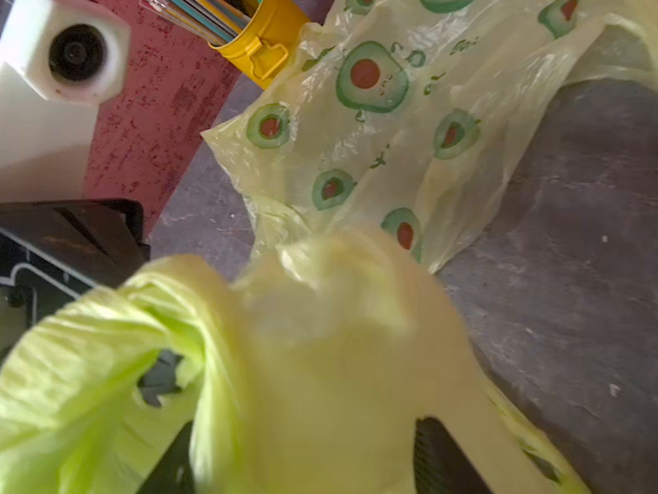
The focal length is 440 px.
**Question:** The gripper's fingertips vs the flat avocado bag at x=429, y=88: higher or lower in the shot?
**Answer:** lower

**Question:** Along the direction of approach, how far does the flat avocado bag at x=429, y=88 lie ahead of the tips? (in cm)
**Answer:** 30.8 cm

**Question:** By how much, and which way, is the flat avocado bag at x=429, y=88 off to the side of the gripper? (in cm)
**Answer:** right by 10.3 cm

